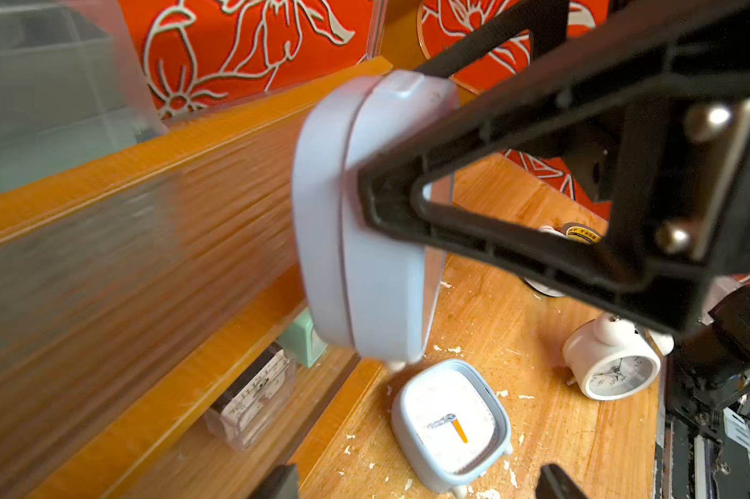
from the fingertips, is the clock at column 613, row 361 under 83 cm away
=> Yes
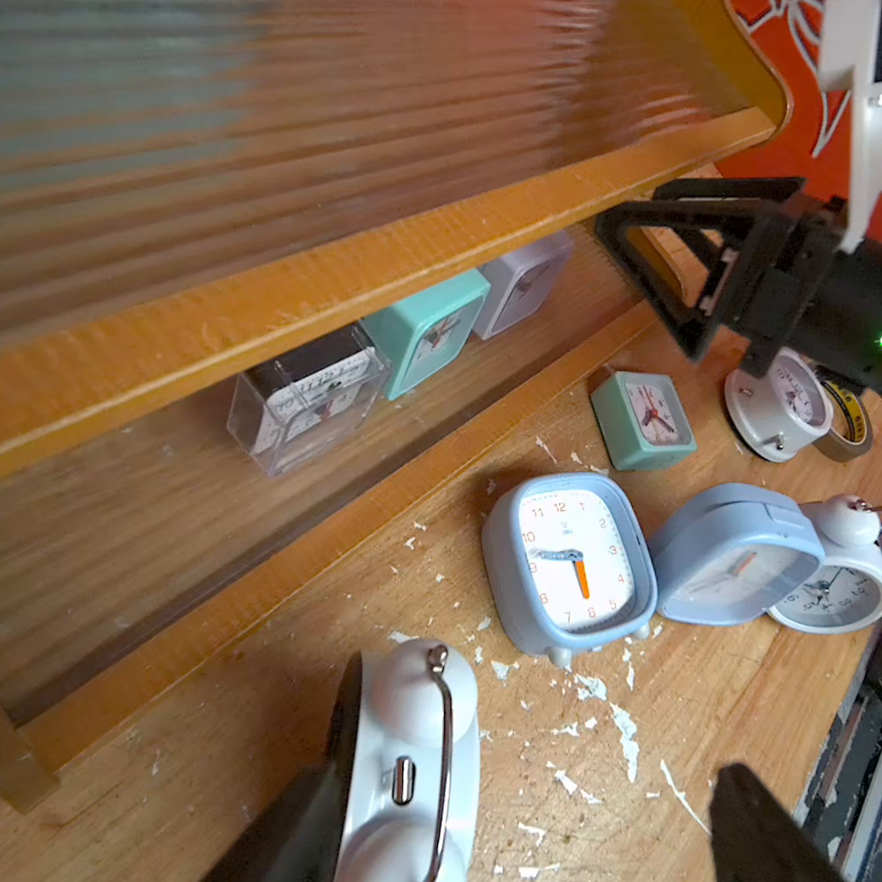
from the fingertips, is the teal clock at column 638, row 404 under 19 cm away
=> No
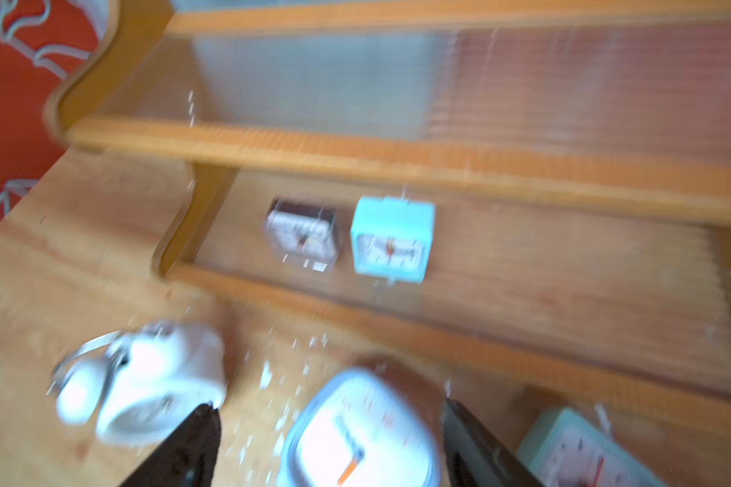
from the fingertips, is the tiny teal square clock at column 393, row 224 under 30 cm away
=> Yes
